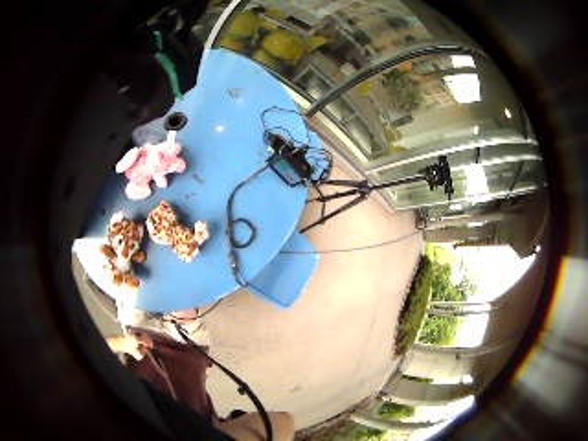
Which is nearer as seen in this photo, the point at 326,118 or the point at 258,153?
the point at 258,153

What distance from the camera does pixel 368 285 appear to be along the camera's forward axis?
1.661m

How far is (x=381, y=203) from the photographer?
7.148ft

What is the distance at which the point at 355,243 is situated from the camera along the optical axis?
5.387ft

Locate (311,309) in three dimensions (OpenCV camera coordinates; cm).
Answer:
(12.7, 95.4, 118.3)

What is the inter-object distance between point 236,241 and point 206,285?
15.0cm

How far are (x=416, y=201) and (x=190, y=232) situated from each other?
109.90 inches

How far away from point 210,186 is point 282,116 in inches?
15.50

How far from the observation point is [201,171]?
320mm

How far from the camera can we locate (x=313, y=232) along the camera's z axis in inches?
52.17

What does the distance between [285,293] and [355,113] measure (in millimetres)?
1700

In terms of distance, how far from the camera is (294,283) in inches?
33.71

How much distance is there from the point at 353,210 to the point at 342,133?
0.971 metres

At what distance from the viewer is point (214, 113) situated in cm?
33.6

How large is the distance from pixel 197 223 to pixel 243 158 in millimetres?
232

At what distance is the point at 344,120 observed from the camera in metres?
1.290

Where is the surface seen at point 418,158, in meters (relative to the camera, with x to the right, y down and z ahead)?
(1.348, -0.607, 1.182)

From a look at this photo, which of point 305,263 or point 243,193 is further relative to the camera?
point 305,263

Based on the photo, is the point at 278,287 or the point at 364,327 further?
the point at 364,327

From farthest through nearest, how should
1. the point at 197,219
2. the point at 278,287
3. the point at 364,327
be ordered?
the point at 364,327
the point at 278,287
the point at 197,219

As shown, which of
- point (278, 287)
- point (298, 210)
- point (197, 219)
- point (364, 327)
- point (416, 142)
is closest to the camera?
point (197, 219)

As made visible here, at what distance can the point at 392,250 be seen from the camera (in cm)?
212.0

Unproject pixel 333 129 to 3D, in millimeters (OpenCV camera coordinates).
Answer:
(403, -960, 1426)
